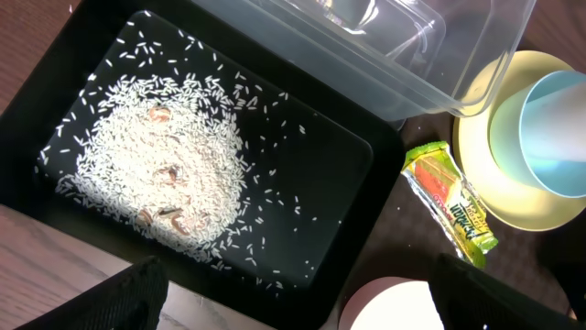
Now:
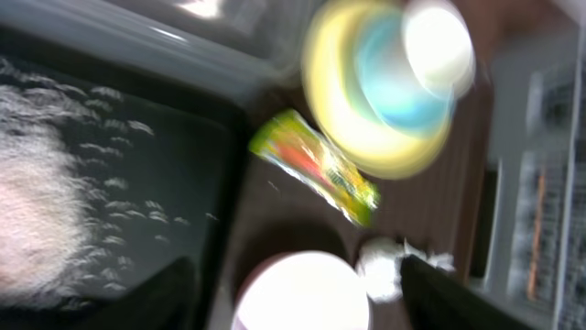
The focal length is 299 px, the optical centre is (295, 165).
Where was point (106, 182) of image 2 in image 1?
[269, 172]
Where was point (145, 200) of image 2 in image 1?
[294, 194]
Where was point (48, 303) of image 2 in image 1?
[204, 259]
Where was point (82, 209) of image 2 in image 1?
[244, 189]
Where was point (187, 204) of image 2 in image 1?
[324, 207]
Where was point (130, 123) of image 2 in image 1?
[300, 127]
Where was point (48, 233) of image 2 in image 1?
[219, 202]
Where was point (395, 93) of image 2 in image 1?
[547, 148]
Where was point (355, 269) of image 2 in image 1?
hidden
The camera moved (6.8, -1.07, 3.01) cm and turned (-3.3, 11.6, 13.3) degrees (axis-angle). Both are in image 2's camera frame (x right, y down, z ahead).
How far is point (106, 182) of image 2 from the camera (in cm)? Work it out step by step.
In image 1: (269, 172)
Lens distortion: small
Without the rotation = (269, 172) rotated by (3.3, -11.6, -13.3) degrees = (207, 168)
Parallax in x = 207 - 106 = 101 px
Pixels from centre = 207 - 295 = -88 px
Depth = (focal length * move right - pixels from centre * move ahead) / parallax = (299 * 6.8 - (-88) * 3.01) / 101 = (2033.2 - (-264.88)) / 101 = 2298.08 / 101 = 22.8 cm
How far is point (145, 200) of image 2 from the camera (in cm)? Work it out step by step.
In image 1: (294, 194)
Lens distortion: small
Without the rotation = (294, 194) rotated by (3.3, -11.6, -13.3) degrees = (238, 184)
Parallax in x = 238 - 145 = 93 px
Pixels from centre = 238 - 295 = -57 px
Depth = (focal length * move right - pixels from centre * move ahead) / parallax = (299 * 6.8 - (-57) * 3.01) / 93 = (2033.2 - (-171.57)) / 93 = 2204.77 / 93 = 23.7 cm
